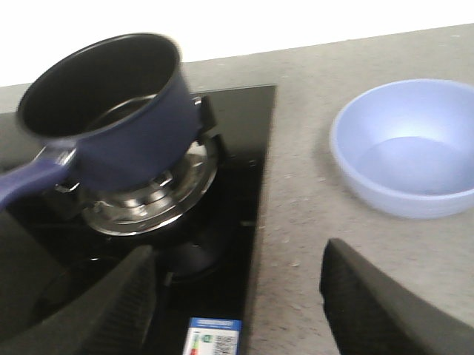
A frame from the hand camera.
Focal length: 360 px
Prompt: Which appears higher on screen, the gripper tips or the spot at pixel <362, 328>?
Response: In the photo, the gripper tips appear higher than the spot at pixel <362, 328>.

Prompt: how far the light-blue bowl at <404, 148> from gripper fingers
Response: Estimated at 33.2 cm.

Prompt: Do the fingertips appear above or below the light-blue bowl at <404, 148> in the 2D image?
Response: In the 2D image, the fingertips are below the light-blue bowl at <404, 148>.

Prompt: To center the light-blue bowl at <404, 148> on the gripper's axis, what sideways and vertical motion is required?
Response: Move the gripper 18.0 cm right and 4.5 cm down.

